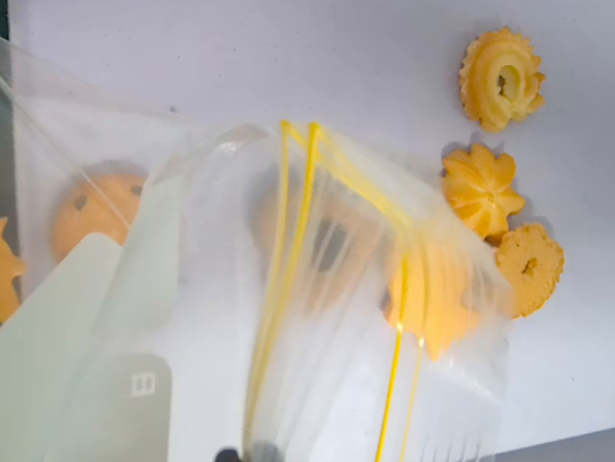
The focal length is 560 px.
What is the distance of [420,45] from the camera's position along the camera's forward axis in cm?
23.1

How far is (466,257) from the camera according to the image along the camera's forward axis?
0.808 ft

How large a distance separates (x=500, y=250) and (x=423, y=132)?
5.9 centimetres

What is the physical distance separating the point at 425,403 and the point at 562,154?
12.1 cm

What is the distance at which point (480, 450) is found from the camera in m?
0.276

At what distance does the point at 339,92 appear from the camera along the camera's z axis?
0.723 ft

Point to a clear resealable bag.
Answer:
[108, 293]

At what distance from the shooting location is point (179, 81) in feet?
0.639

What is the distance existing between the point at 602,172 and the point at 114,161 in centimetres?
22.3

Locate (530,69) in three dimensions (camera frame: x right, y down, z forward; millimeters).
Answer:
(93, -66, 248)

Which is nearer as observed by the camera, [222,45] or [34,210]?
[34,210]

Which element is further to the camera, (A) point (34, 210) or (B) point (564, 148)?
(B) point (564, 148)

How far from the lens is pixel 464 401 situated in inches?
10.45

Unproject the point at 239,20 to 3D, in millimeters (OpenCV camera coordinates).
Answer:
(-26, -73, 200)

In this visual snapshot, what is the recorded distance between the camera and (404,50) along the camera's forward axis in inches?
9.00

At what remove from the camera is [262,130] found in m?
0.206

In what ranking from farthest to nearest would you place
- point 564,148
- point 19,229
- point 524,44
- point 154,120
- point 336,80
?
point 564,148, point 524,44, point 336,80, point 154,120, point 19,229

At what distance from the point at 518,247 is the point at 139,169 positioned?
0.164 metres
